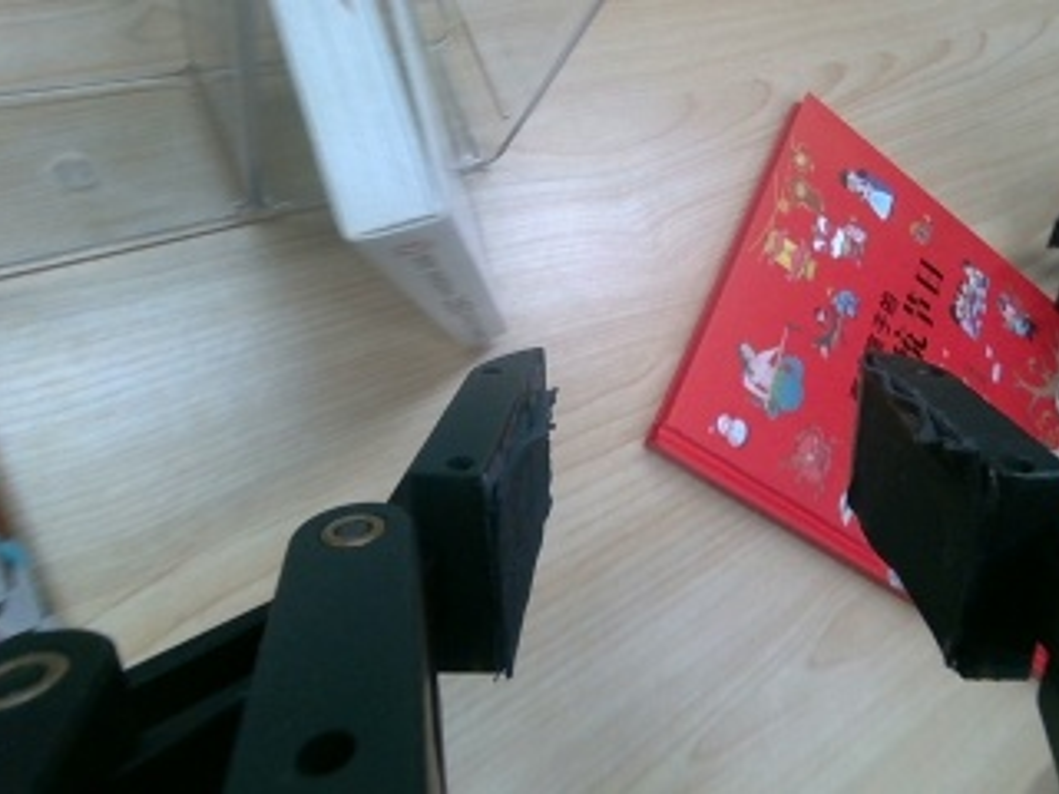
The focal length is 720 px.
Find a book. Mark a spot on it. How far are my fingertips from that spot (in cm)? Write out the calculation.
Where the fingertips would meet: at (696, 409), depth ≈ 11.2 cm
Book: at (352, 41), depth ≈ 10.7 cm
Forward = object depth - fingertip depth = 10.7 - 11.2 = -0.5 cm
Right of the fingertips ≈ -5.2 cm
Down from the fingertips ≈ -5.5 cm
Straight-line distance = sqrt(forward^2 + right^2 + down^2) = sqrt((-0.5)^2 + (-5.2)^2 + (-5.5)^2) = 7.6 cm
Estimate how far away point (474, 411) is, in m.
0.090
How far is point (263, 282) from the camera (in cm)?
21.3
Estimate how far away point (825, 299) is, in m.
0.295
